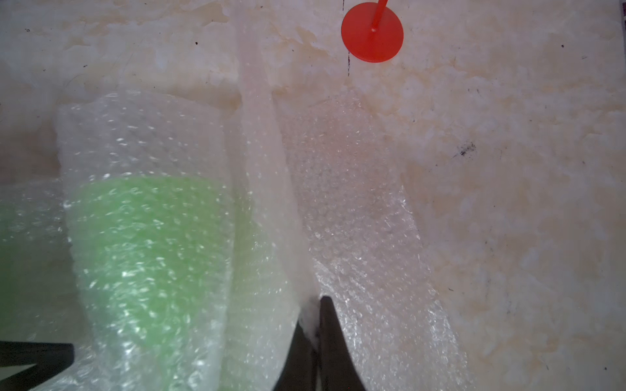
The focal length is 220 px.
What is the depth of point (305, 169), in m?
0.232
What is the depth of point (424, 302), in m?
0.218
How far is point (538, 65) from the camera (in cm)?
27.2
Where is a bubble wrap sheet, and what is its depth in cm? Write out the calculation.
Location: (364, 235)
Edge pixels: (316, 273), (418, 236)
Size in the image = sqrt((418 - 316)^2 + (273 - 236)^2) = 109 px
Physical size: about 11.1 cm
Depth = focal length * physical size / size in the image = 220 * 11.1 / 109 = 22.4 cm
